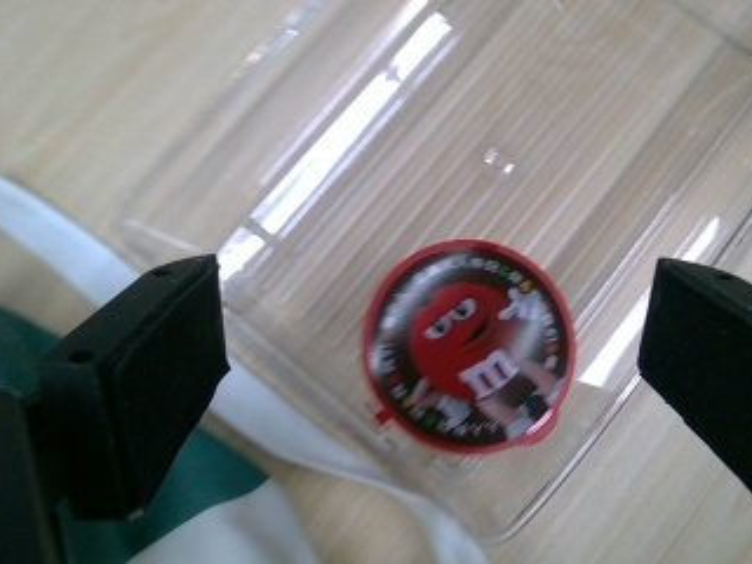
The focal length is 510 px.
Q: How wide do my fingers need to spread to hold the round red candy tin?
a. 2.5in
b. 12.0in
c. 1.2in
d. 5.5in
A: a
